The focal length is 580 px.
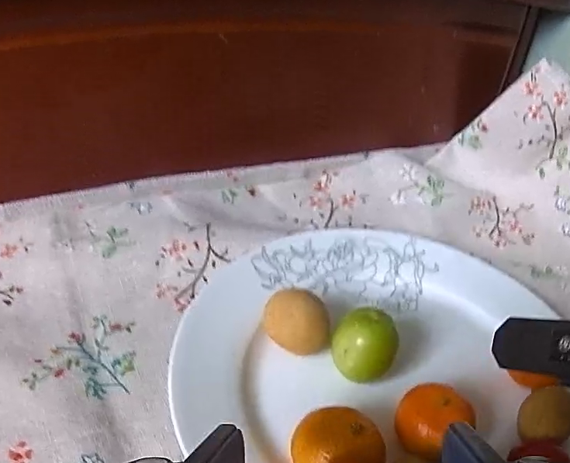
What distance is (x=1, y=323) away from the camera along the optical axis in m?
0.250

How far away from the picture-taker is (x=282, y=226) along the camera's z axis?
334 millimetres

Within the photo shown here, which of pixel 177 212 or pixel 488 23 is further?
pixel 488 23

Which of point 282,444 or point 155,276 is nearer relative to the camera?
point 282,444

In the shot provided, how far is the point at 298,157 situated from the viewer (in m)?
0.370

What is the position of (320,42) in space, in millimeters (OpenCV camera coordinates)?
(18, -108, 318)

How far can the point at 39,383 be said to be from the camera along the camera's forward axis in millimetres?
229

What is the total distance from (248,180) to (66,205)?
111mm

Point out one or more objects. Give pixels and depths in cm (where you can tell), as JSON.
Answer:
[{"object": "brown wooden cabinet", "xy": [160, 72], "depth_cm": 29.2}, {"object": "white plate", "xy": [222, 351], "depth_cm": 24.2}, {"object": "red tomato", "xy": [540, 450]}, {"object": "green fruit", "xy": [365, 345], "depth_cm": 23.4}]

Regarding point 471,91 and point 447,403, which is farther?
point 471,91

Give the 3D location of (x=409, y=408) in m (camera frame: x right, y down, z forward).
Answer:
(0.049, 0.069, 0.216)

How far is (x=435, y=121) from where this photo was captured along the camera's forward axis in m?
0.392

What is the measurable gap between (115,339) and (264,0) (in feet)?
0.604

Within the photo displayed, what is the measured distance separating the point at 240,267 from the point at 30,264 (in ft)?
0.358

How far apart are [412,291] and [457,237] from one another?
0.071 meters

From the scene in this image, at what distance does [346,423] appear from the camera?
198mm

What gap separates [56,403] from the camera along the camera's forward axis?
22.2cm

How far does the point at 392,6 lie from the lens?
319 millimetres
